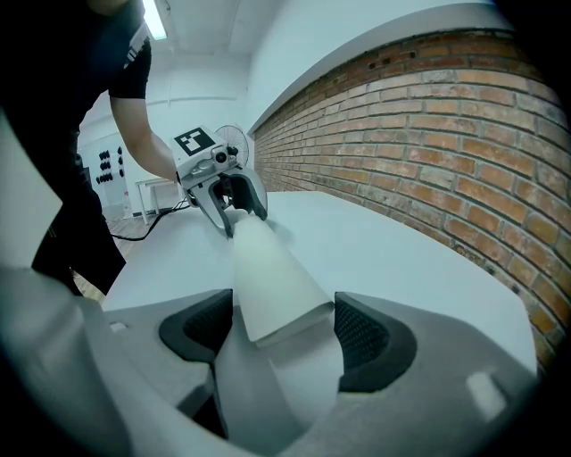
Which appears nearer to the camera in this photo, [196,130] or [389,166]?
[196,130]

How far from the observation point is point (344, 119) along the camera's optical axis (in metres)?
0.535

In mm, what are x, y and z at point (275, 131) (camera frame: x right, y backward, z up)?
(-98, -1345, 1089)

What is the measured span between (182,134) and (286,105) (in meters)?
1.322

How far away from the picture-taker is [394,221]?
13.31 inches

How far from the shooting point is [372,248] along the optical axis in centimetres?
21.2

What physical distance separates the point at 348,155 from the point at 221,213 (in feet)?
2.149

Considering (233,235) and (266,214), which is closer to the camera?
(233,235)

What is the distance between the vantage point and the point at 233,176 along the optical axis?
209 mm

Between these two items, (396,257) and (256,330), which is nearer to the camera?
(256,330)

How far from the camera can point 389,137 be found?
1.227ft

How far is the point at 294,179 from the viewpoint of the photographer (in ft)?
3.619

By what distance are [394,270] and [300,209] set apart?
0.273m

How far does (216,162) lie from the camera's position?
0.189 meters

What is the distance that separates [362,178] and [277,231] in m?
0.506

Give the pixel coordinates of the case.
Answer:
(263, 268)

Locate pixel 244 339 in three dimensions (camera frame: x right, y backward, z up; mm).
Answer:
(-31, -84, -87)

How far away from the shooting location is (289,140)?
1086 millimetres
